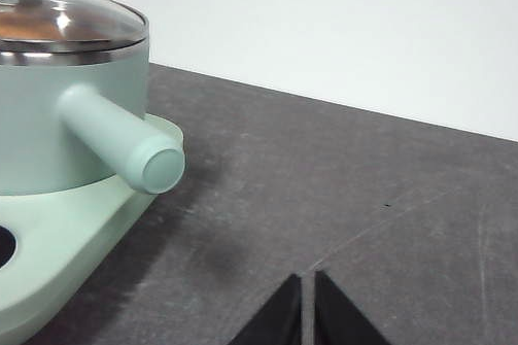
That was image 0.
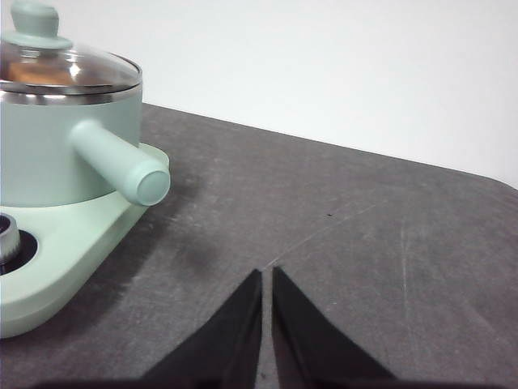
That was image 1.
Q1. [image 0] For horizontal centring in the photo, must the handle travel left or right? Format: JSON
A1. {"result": "right"}

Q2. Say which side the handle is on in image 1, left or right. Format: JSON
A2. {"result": "left"}

